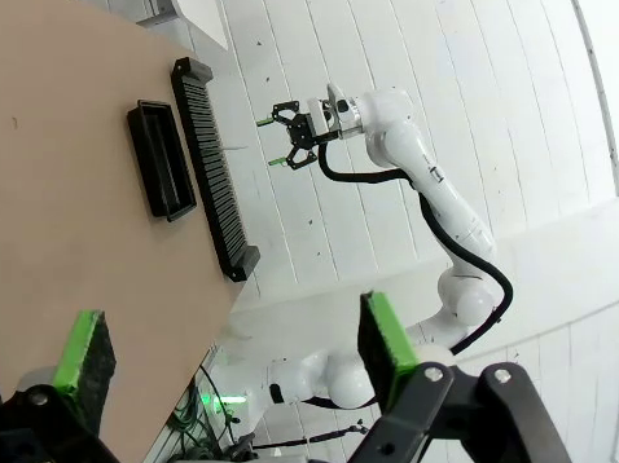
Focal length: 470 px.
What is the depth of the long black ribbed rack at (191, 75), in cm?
97.9
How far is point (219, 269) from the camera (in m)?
0.929
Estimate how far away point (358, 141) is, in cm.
207.6
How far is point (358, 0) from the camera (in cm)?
203.6
